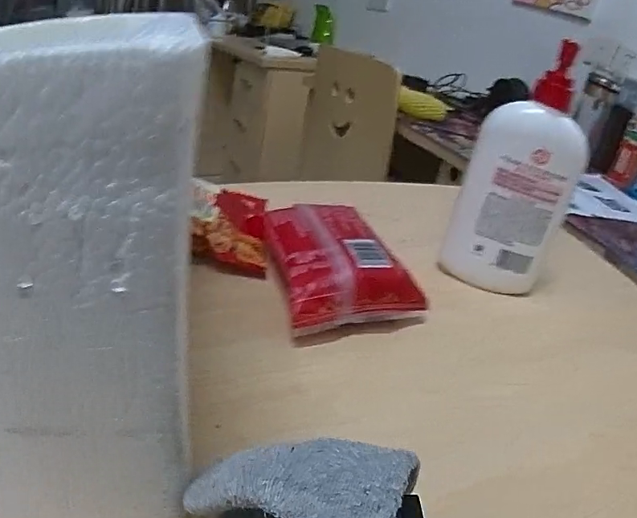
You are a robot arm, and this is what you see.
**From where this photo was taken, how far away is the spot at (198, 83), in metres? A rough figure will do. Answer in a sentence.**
Relative to the camera, the spot at (198, 83) sits at a depth of 0.09 metres.

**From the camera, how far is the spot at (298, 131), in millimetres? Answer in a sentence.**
The camera is separated from the spot at (298, 131) by 1640 millimetres.

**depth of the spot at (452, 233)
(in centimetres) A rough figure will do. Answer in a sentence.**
The spot at (452, 233) has a depth from the camera of 36 centimetres.

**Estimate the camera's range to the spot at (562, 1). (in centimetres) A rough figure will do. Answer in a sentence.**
The range from the camera to the spot at (562, 1) is 113 centimetres.

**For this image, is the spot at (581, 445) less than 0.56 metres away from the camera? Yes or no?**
Yes

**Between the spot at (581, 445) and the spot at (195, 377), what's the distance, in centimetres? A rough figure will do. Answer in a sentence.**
A straight line from the spot at (581, 445) to the spot at (195, 377) would be 21 centimetres long.

